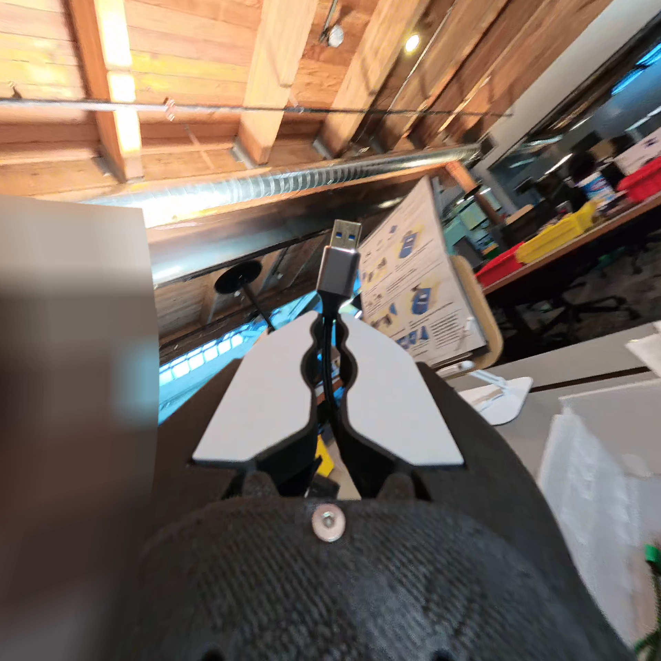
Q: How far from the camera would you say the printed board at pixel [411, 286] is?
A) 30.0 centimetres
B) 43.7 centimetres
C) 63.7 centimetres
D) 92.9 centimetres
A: C)
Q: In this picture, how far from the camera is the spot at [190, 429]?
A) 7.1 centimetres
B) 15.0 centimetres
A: A)
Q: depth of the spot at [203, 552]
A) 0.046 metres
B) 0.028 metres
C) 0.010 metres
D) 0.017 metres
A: A)
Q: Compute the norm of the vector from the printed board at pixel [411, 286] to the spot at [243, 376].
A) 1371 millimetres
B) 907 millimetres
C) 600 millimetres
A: C)
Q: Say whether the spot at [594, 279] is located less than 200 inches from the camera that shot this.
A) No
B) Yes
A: B)
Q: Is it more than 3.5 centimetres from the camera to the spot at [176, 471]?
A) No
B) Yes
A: B)
